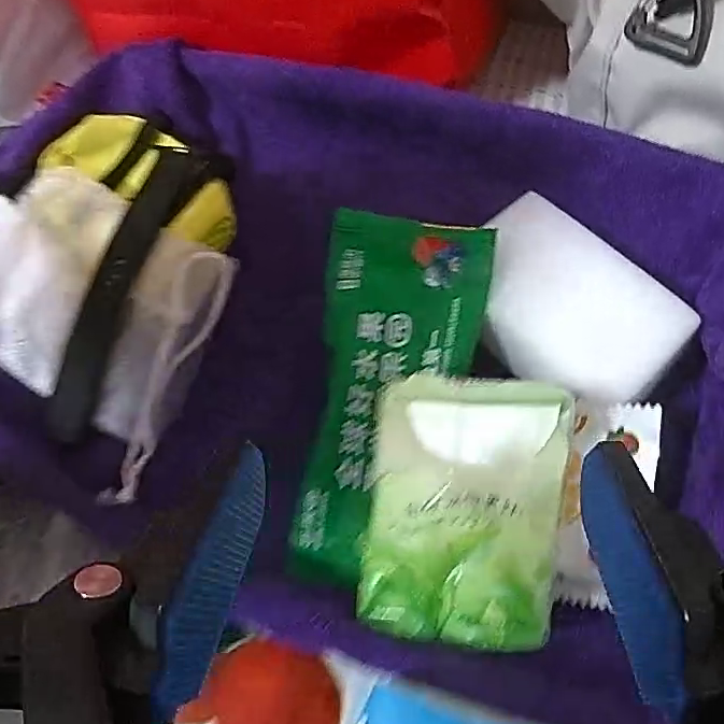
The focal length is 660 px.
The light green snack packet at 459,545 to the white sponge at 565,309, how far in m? 0.083
